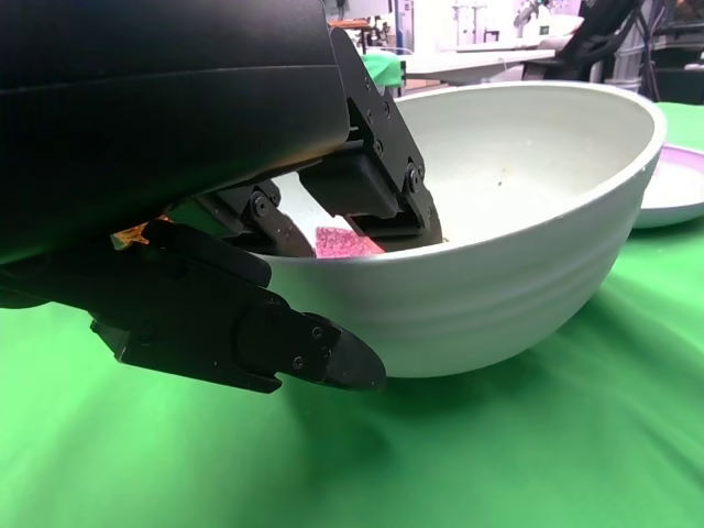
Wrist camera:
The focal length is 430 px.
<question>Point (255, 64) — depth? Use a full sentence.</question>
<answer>From the look of it, point (255, 64) is 8.0 centimeters from the camera.</answer>
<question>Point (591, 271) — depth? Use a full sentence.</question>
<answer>From the look of it, point (591, 271) is 14.7 centimeters from the camera.</answer>
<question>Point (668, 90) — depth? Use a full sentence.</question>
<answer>From the look of it, point (668, 90) is 258.0 centimeters from the camera.</answer>
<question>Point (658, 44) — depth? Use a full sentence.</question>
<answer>From the look of it, point (658, 44) is 256.7 centimeters from the camera.</answer>
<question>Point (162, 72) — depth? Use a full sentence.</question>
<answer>From the look of it, point (162, 72) is 6.8 centimeters from the camera.</answer>
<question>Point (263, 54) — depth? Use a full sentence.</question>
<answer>From the look of it, point (263, 54) is 8.2 centimeters from the camera.</answer>
